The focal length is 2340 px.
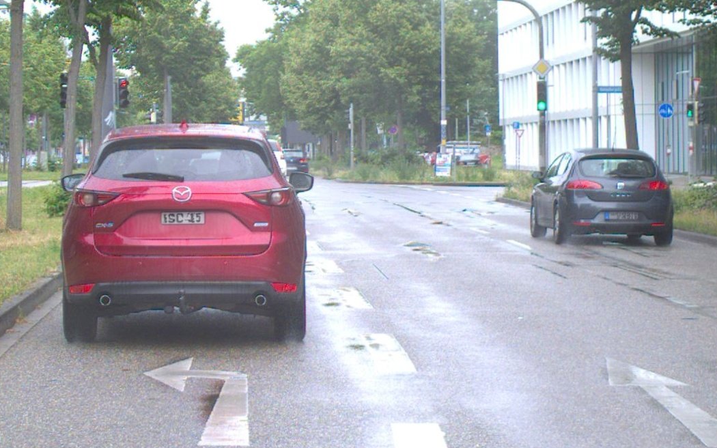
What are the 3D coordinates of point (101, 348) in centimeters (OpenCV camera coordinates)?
(-187, 90, 1701)

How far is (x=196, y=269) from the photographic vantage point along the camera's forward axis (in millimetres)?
16434

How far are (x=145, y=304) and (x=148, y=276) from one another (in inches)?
8.5

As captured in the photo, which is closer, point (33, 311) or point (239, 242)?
point (239, 242)

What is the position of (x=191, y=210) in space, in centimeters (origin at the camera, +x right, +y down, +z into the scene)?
(-118, -9, 1649)

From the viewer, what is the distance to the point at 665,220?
112 feet

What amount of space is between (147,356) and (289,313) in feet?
3.58

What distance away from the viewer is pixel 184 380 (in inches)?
590

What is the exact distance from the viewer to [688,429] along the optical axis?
12774mm

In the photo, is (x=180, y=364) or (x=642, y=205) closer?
(x=180, y=364)

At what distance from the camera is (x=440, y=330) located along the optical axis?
19.0 m

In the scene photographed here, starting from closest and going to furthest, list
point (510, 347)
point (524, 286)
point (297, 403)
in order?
1. point (297, 403)
2. point (510, 347)
3. point (524, 286)

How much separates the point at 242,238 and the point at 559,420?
162 inches

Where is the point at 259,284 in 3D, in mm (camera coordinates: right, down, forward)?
(-698, 425, 16497)

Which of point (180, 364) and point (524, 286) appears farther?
point (524, 286)

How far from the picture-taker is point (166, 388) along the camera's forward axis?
1475 centimetres

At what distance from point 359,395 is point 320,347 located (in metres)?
2.88

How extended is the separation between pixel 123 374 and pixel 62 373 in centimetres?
54

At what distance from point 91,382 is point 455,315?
618 cm

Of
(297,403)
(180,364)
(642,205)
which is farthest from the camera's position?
(642,205)

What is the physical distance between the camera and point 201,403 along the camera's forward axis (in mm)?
13702

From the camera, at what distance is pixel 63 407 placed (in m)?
13.6

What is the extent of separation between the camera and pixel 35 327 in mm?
19273
